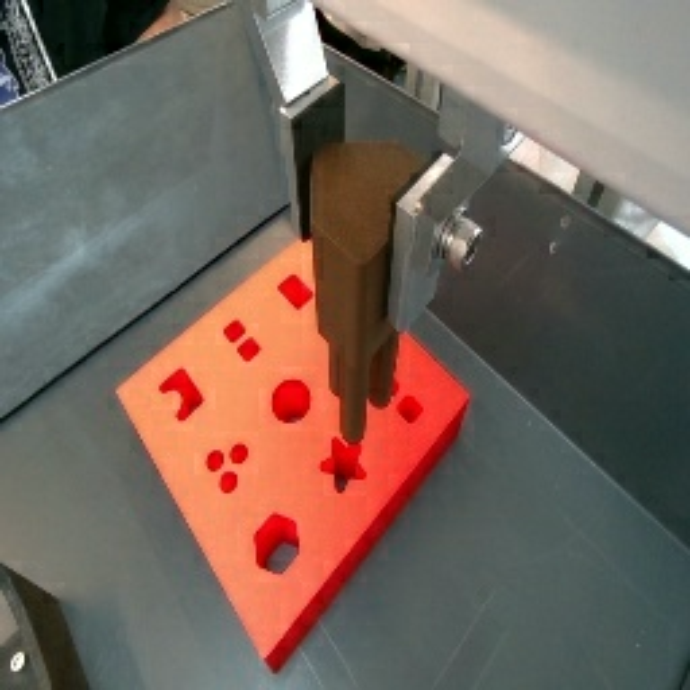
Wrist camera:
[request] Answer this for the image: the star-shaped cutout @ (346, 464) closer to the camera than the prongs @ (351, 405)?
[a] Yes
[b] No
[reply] b
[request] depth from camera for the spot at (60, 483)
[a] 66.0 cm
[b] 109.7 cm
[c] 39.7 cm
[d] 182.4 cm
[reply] c
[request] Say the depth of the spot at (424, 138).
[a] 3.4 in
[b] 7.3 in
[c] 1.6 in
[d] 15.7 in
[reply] d
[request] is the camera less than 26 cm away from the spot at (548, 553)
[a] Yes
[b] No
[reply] b
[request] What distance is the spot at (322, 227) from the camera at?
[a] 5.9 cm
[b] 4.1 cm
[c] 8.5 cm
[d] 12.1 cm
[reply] d
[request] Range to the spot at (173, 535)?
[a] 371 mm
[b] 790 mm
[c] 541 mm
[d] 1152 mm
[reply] a
